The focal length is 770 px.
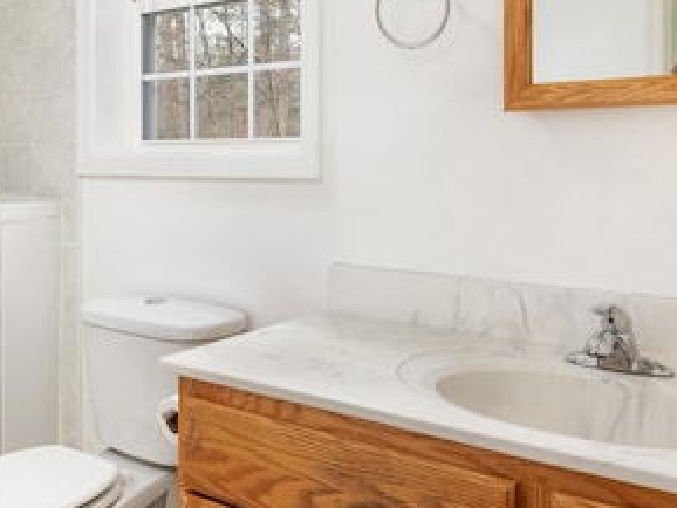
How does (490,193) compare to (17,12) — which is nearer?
(490,193)

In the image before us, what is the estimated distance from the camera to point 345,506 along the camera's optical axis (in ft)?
3.69

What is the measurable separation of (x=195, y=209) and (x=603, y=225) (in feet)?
3.12

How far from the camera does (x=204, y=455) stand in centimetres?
127

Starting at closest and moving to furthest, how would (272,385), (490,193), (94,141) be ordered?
(272,385) < (490,193) < (94,141)

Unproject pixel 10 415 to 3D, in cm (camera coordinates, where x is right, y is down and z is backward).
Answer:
(-94, 46, -215)

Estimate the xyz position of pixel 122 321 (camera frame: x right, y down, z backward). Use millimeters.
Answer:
(-500, 155, -1747)

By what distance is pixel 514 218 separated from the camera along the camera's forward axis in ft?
4.90

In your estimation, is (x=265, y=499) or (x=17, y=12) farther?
(x=17, y=12)

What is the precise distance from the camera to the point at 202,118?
2105mm

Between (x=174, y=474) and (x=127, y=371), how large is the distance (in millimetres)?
252

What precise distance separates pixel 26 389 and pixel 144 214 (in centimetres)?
66

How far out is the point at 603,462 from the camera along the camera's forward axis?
94cm

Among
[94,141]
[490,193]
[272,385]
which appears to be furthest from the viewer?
[94,141]

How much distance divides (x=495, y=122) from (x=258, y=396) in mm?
691

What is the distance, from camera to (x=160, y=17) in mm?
2161

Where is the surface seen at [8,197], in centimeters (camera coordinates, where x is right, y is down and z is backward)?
(-103, -17, -226)

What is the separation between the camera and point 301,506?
1166 millimetres

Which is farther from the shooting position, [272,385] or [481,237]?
[481,237]

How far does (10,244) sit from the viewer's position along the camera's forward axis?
6.83ft

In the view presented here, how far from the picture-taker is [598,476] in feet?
3.15

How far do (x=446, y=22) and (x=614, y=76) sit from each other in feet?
1.09

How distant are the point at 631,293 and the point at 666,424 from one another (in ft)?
0.79
